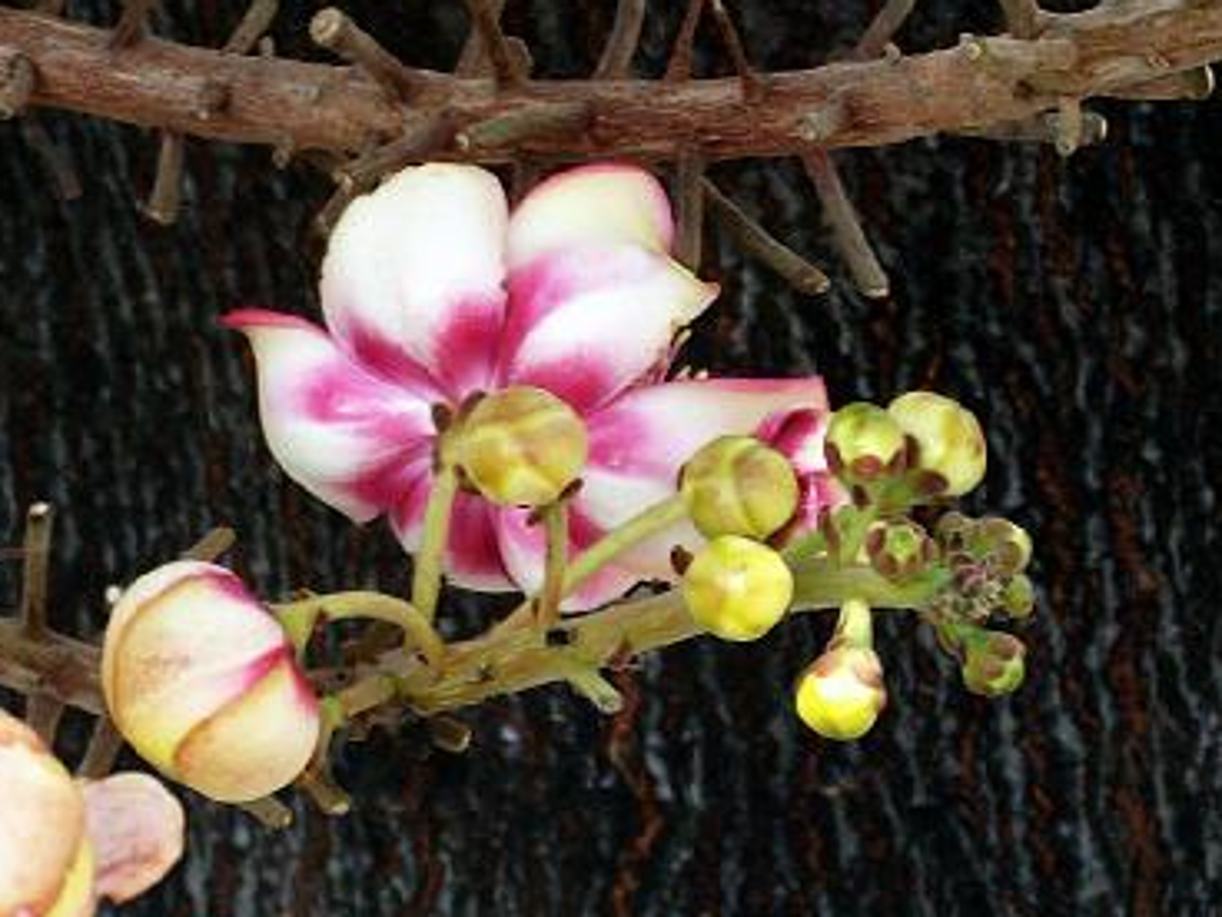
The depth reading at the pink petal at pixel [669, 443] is 766 millimetres.
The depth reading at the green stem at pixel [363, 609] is 731 millimetres.
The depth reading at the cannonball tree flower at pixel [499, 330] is 781 millimetres.
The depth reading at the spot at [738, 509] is 711 millimetres.
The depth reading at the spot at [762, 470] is 713 millimetres.
